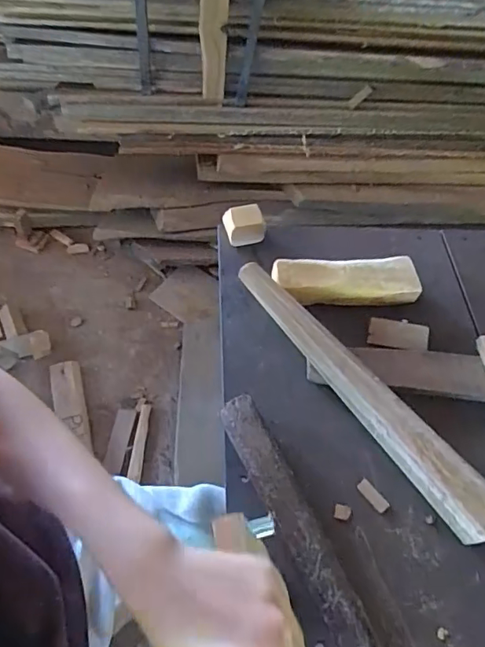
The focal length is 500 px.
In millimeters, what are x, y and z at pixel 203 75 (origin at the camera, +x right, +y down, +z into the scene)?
(-114, -735, 1463)

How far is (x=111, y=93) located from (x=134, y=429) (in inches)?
37.75

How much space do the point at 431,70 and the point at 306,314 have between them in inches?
47.82

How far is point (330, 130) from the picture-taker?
4.756 ft

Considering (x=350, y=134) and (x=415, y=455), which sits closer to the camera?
(x=415, y=455)

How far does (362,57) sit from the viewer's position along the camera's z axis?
4.673ft

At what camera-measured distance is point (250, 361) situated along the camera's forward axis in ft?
1.964

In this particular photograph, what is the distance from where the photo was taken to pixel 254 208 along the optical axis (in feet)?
2.236

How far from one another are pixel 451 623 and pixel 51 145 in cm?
174.1

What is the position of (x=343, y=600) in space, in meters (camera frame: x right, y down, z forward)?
(0.086, 0.234, 0.440)

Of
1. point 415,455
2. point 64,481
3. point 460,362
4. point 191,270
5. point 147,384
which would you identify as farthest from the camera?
point 191,270

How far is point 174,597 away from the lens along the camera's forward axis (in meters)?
0.307

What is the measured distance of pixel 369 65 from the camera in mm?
1429

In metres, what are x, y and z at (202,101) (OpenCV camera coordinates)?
(-0.118, -0.654, 1.453)

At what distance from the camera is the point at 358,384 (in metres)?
0.527

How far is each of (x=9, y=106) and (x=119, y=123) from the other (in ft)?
1.768

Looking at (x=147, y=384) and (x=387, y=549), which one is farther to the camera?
(x=147, y=384)

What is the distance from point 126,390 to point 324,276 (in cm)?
89.0

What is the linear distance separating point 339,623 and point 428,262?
455 mm

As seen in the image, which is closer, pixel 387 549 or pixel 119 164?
pixel 387 549

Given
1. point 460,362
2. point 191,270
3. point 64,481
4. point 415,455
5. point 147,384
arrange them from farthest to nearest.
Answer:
point 191,270 > point 147,384 > point 460,362 > point 415,455 > point 64,481

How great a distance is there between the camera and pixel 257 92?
1443 millimetres

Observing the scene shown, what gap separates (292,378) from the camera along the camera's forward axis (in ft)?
1.899
